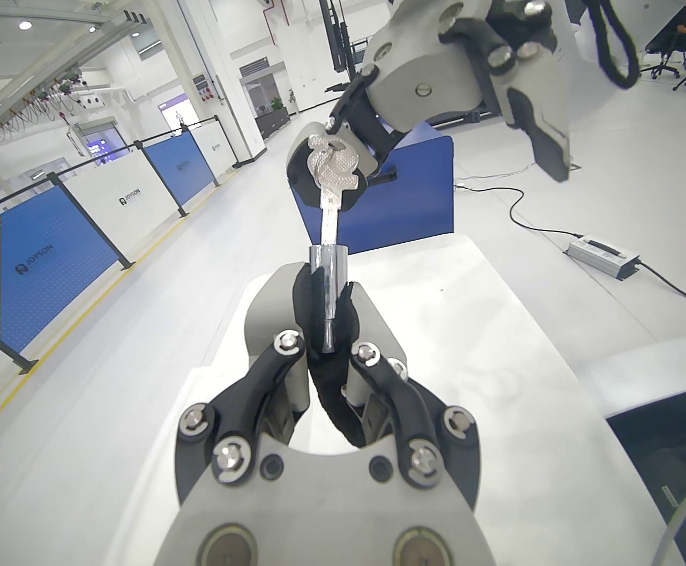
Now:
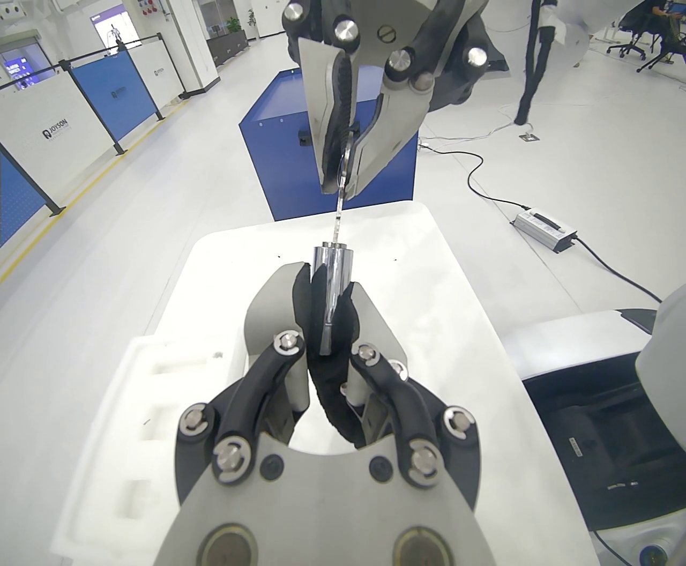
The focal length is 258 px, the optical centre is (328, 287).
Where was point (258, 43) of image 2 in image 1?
[298, 116]
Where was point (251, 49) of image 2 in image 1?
[292, 122]
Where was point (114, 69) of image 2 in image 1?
[179, 147]
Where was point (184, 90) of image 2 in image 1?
[237, 160]
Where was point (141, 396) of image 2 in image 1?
hidden
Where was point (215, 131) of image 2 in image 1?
[263, 191]
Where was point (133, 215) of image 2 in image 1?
[192, 267]
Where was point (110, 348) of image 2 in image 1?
[165, 388]
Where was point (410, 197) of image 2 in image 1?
[451, 230]
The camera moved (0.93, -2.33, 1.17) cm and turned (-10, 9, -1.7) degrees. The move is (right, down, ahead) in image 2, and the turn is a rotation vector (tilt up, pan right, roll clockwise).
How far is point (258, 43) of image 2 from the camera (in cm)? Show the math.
Match in image 1: (298, 116)
Lens distortion: too large to triangulate
Depth by eye ~ 558.2 cm
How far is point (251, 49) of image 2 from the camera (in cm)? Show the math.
Match in image 1: (292, 122)
Lens distortion: too large to triangulate
Depth by eye ~ 553.3 cm
